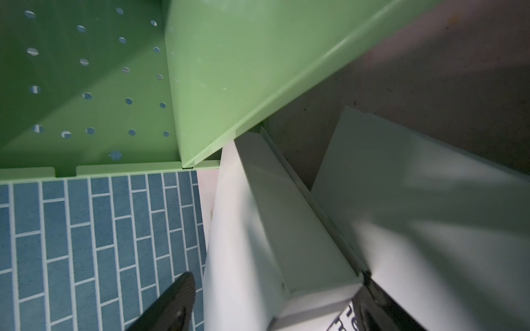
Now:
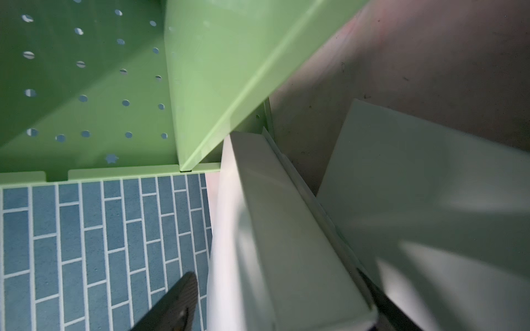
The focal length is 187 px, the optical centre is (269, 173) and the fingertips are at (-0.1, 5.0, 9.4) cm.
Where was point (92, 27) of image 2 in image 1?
[94, 24]
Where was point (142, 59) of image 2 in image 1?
[144, 58]
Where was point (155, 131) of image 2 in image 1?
[158, 129]
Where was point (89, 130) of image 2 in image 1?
[94, 127]
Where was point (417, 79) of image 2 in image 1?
[399, 91]
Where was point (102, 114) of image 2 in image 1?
[106, 112]
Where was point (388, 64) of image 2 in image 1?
[375, 76]
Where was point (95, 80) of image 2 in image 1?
[99, 78]
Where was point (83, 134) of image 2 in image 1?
[88, 131]
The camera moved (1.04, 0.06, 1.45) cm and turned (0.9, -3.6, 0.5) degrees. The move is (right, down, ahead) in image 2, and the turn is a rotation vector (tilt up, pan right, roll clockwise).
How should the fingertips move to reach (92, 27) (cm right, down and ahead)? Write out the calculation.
Match in image 1: (94, 24)
Lens distortion: small
Corrected for the turn = (94, 24) rotated by (-0.9, 3.6, -0.5) degrees = (116, 38)
Shift in x = 116 - 92 = 24 px
Pixels from centre = 116 - 269 = -153 px
Depth = (focal length × move right - pixels from centre × move ahead) / shift = (187 × 1.04 - (-153) × 1.45) / 24 = (194.48 - (-221.85)) / 24 = 416.33 / 24 = 17.3 cm
Right of the camera ≈ -16.4 cm
Down from the camera ≈ -12.7 cm
Offset = (right, down, depth) - fingertips = (-16.4, -12.7, 17.3) - (-0.1, 5.0, 9.4) = (-16.3, -17.7, 7.9) cm
Between the fingers? no
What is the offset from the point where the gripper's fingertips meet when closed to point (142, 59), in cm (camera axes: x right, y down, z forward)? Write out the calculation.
Match in image 1: (144, 58)
Lens distortion: small
Corrected for the turn = (144, 58) rotated by (-0.9, 3.6, -0.5) degrees = (160, 67)
Shift in x = 160 - 142 = 18 px
Pixels from centre = 160 - 269 = -109 px
Depth = (focal length × move right - pixels from centre × move ahead) / shift = (187 × 1.04 - (-109) × 1.45) / 18 = (194.48 - (-158.05)) / 18 = 352.53 / 18 = 19.6 cm
Right of the camera ≈ -13.4 cm
Down from the camera ≈ -11.2 cm
Offset = (right, down, depth) - fingertips = (-13.4, -11.2, 19.6) - (-0.1, 5.0, 9.4) = (-13.3, -16.2, 10.2) cm
Between the fingers? no
